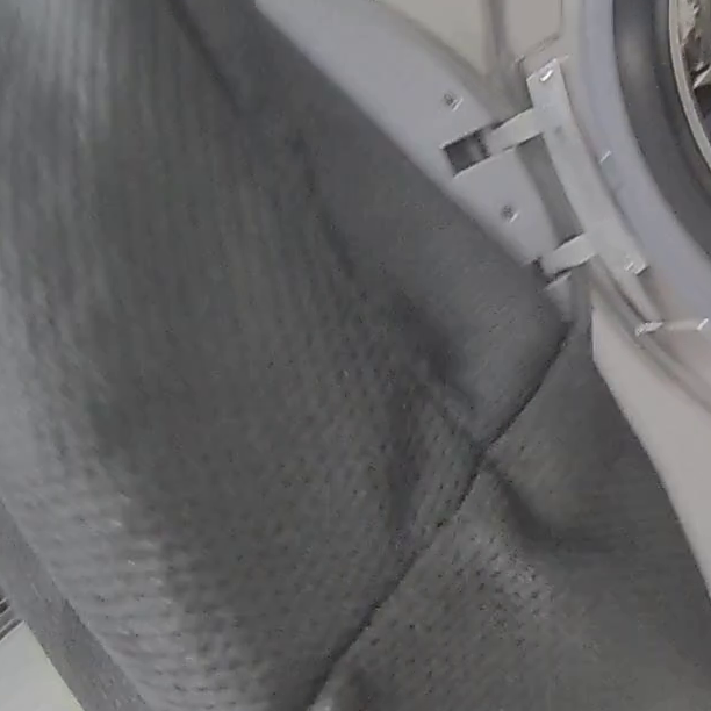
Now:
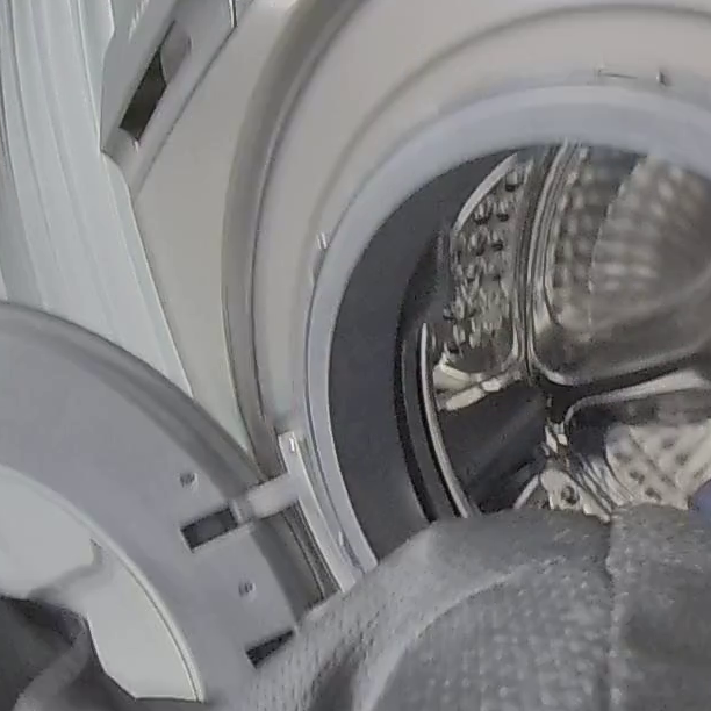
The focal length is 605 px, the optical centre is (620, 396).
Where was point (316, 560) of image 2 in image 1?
[563, 197]
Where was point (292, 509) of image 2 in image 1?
[539, 143]
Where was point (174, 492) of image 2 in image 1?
[437, 113]
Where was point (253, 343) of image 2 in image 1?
out of view
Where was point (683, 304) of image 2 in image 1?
out of view
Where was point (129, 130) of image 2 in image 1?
out of view
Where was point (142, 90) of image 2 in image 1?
out of view
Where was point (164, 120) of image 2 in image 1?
out of view
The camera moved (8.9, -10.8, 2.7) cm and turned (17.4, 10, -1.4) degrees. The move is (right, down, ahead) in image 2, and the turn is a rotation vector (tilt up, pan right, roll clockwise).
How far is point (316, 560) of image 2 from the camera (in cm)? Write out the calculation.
In image 1: (563, 197)
Lens distortion: too large to triangulate
Depth by eye ~ 33.2 cm
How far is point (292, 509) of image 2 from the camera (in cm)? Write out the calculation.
In image 1: (539, 143)
Lens distortion: too large to triangulate
Depth by eye ~ 32.5 cm
